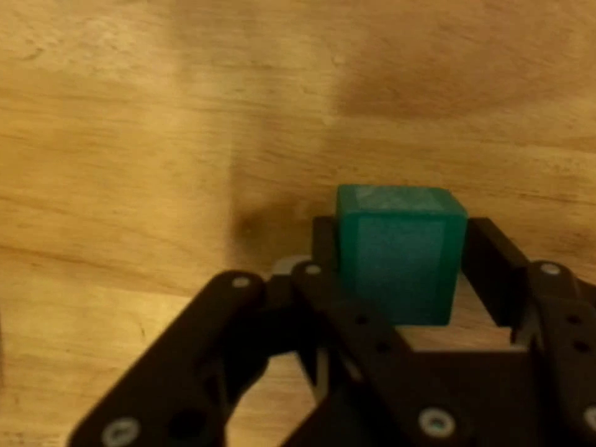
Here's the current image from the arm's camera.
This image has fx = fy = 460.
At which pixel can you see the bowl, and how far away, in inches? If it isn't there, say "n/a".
n/a
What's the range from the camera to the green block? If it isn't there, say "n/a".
Roughly 4.9 inches.
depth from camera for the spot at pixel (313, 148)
5.9 inches or so.
